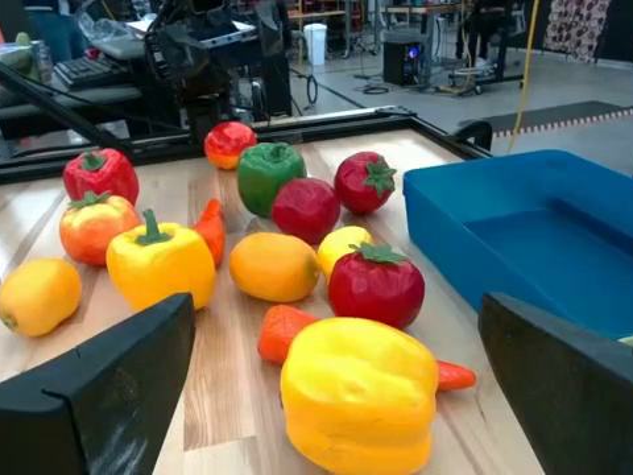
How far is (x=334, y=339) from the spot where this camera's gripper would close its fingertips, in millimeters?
123

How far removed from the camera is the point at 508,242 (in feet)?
1.415

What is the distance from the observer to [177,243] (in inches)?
12.48

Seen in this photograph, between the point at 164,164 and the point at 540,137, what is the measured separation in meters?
3.179

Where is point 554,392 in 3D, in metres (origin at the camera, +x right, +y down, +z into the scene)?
(0.045, 0.029, 0.081)

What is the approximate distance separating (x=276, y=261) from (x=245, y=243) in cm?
3.6

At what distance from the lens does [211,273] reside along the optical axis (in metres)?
0.344

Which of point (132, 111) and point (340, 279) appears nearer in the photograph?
point (340, 279)

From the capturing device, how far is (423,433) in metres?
0.206

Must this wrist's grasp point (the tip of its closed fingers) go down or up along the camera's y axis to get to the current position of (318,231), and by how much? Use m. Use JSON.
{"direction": "up", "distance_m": 0.026}

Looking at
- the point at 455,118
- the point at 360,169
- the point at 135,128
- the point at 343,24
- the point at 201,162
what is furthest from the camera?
the point at 343,24

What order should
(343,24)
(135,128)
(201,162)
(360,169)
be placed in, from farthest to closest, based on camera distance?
1. (343,24)
2. (135,128)
3. (201,162)
4. (360,169)

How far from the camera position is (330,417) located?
0.202 meters

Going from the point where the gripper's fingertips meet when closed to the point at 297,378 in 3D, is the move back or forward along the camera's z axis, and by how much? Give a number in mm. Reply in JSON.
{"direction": "forward", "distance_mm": 105}

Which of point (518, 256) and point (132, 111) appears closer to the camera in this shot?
point (518, 256)

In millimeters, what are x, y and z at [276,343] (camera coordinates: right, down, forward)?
(-28, 73, 290)

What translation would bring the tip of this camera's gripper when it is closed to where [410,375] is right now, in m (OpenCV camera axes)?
(0.040, 0.048, 0.103)

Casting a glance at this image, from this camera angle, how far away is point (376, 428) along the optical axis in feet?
0.649

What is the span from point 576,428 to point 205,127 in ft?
2.261

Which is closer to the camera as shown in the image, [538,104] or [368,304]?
[368,304]

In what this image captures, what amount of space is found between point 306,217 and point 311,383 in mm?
231

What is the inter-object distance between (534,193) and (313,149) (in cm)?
35.9

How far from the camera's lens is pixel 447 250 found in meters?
0.362

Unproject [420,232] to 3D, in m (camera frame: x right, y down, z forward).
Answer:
(0.098, -0.004, 0.412)

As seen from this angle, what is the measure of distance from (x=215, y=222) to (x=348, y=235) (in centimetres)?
14.1

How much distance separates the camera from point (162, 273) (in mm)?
305

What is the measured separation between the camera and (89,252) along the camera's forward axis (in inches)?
15.73
